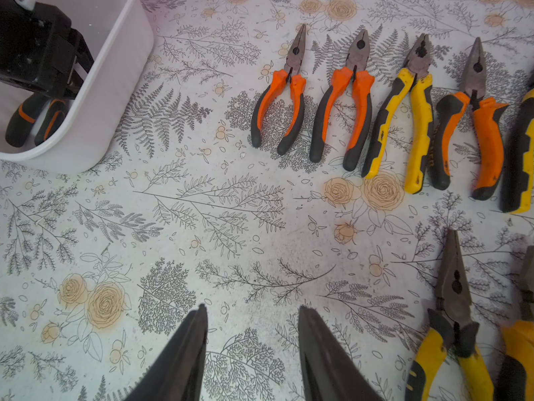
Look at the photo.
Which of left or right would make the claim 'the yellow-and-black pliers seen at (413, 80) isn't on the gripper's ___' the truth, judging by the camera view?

left

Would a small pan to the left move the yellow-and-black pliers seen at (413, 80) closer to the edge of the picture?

yes

